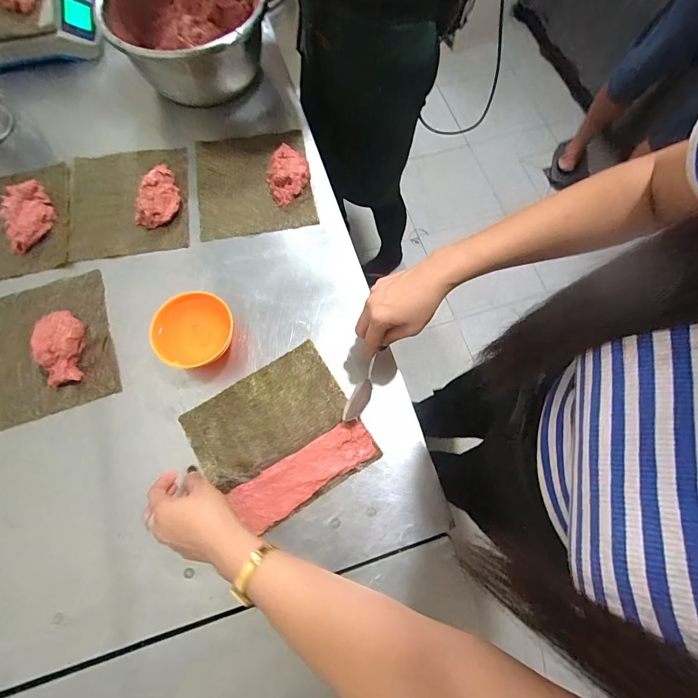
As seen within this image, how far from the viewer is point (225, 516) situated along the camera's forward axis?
34.5cm

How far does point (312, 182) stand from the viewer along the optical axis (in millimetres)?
599

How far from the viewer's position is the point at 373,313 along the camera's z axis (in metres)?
0.392

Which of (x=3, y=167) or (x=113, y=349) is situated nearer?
(x=113, y=349)

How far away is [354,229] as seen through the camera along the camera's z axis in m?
1.391

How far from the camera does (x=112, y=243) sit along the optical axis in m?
0.563

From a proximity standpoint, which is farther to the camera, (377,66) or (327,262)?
(377,66)

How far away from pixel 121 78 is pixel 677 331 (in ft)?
3.253

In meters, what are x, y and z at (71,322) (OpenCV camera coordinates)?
(-0.384, -0.036, 0.500)

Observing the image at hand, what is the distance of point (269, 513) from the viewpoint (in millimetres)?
435

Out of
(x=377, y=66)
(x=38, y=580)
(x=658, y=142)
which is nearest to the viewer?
(x=38, y=580)

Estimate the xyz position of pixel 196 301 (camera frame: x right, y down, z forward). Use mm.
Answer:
(-204, -64, 485)

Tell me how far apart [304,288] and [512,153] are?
1.584 meters

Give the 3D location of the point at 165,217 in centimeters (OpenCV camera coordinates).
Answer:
(-28.8, -20.6, 56.9)

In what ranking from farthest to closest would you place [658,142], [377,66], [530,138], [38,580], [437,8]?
[530,138] → [658,142] → [377,66] → [437,8] → [38,580]

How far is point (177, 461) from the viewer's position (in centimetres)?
46.1

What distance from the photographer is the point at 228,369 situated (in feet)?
1.646

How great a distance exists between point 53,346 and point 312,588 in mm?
450

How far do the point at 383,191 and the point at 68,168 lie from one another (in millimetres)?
841

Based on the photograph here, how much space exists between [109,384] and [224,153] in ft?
1.376

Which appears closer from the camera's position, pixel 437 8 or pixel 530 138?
pixel 437 8

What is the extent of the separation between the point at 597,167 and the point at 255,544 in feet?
6.011

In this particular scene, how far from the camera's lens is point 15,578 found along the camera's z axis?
1.374 ft
